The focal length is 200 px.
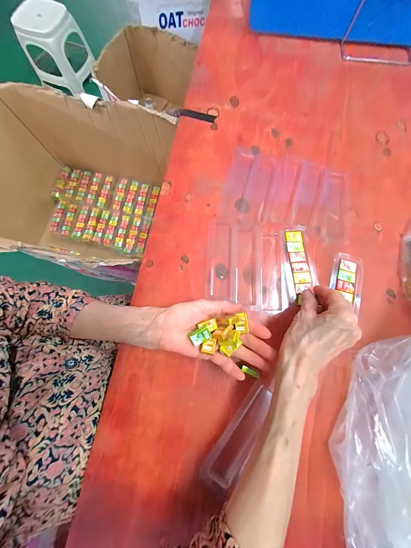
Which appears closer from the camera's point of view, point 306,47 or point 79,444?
point 79,444

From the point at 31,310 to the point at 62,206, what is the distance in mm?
588

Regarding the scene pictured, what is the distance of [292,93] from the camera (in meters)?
0.42

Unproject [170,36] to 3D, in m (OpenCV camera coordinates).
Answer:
(-0.186, -1.277, 1.058)

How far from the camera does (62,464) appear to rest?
9.69 inches

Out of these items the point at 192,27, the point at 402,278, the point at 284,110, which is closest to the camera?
the point at 402,278

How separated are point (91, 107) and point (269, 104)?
44.9cm

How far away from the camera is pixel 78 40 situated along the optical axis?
3.947 feet

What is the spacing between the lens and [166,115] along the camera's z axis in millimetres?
460

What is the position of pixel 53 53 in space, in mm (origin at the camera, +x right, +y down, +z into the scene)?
(-884, -1284, 1148)

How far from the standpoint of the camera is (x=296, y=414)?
197 millimetres

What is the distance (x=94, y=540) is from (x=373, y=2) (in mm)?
974

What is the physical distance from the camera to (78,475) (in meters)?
0.26

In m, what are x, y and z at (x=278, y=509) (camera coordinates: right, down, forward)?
(0.064, 0.207, 0.174)

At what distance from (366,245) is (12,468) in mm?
546

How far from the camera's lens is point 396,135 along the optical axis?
0.38 m

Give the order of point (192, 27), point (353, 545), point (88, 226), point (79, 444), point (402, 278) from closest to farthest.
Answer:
point (353, 545) → point (79, 444) → point (402, 278) → point (88, 226) → point (192, 27)

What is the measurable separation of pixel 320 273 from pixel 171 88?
172.5 cm

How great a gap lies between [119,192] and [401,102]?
783 millimetres

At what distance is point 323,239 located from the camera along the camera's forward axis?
1.077 ft

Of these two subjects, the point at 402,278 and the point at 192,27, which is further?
the point at 192,27

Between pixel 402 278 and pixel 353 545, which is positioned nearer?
pixel 353 545

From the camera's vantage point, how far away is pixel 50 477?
0.24 metres
